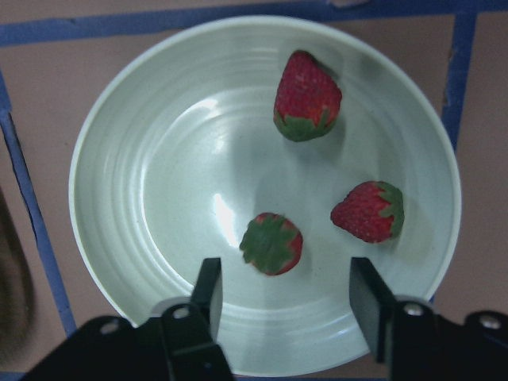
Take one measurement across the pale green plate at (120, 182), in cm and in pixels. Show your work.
True span ≈ 19.0 cm
Opposite edges: (93, 106), (442, 278)
Span in pixels = sqrt((442 - 93)^2 + (278 - 106)^2) = 389 px
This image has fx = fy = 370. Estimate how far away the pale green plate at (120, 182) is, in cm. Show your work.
Depth = focal length * true span / span in pixels = 370 * 19.0 / 389 = 18.1 cm
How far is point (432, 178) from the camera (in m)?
0.180
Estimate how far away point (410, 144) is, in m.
0.176
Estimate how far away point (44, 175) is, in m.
0.211
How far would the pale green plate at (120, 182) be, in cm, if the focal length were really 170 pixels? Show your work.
Depth = focal length * true span / span in pixels = 170 * 19.0 / 389 = 8.3 cm
